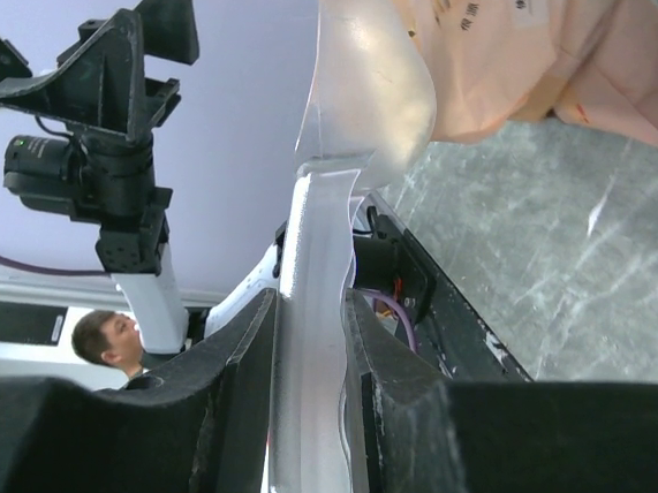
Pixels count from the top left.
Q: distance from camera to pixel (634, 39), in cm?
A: approx. 21.9 centimeters
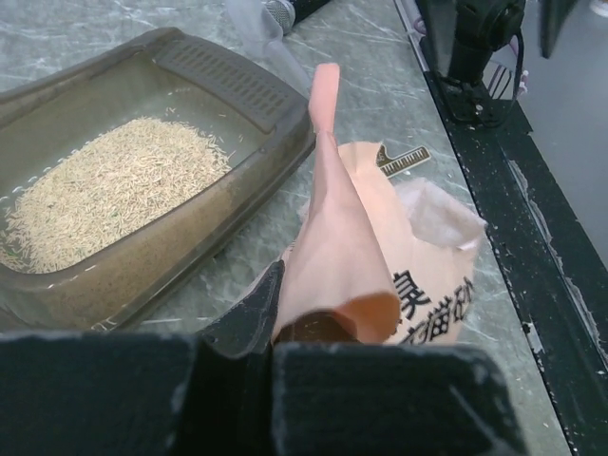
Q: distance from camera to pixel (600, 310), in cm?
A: approx. 37.4 centimeters
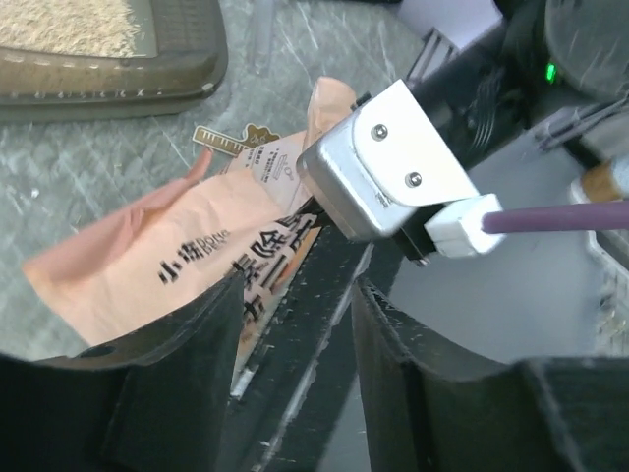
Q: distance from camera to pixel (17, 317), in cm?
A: approx. 32.2 centimeters
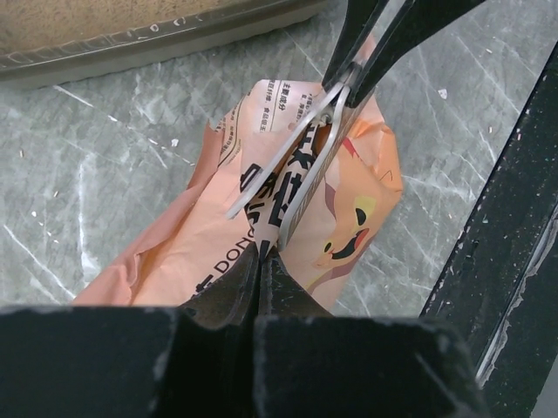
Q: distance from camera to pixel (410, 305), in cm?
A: approx. 29.0 centimeters
